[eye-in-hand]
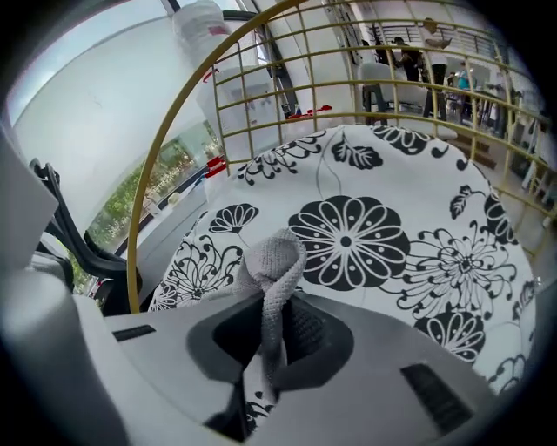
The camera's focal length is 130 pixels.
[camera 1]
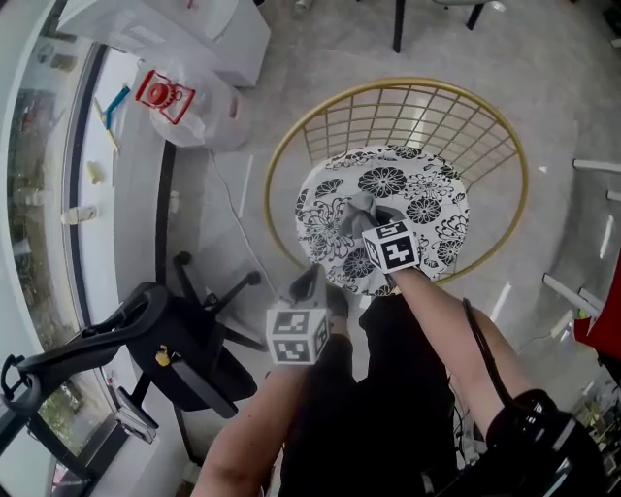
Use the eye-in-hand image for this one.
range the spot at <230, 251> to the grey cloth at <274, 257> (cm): 6.5
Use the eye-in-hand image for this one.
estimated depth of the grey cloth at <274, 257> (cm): 9.8
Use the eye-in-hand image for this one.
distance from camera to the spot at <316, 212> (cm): 12.0
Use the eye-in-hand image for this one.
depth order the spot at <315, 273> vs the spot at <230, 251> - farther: spot at <230, 251>
